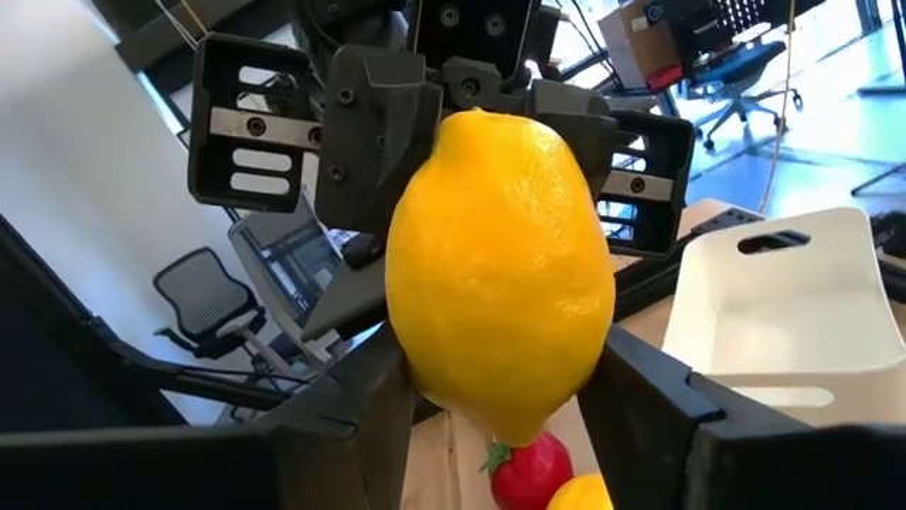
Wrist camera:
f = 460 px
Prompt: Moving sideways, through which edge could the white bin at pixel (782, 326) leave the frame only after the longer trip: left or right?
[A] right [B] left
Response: B

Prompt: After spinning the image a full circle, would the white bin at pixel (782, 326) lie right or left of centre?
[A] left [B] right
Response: B

